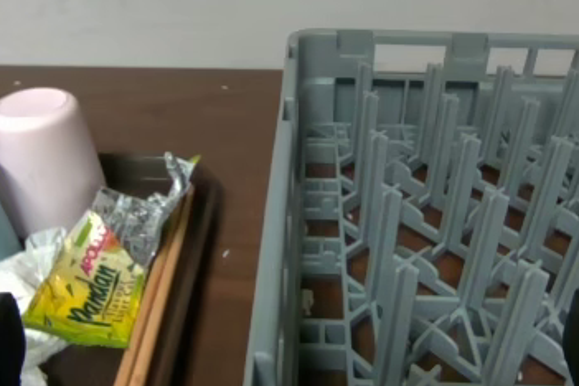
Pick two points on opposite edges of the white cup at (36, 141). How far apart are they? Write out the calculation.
Actual size ~ 9.5 cm
Opposite edges: (21, 90), (63, 226)
Size in pixels = sqrt((63 - 21)**2 + (226 - 90)**2) = 142 px
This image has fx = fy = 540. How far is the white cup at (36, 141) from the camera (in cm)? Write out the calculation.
Distance = focal length * actual size / size in pixels = 540 * 9.5 / 142 = 36.1 cm
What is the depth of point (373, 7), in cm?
57.9
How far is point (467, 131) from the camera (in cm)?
44.5
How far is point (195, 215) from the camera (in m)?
0.382
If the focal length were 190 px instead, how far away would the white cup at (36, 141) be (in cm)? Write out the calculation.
Distance = focal length * actual size / size in pixels = 190 * 9.5 / 142 = 12.7 cm
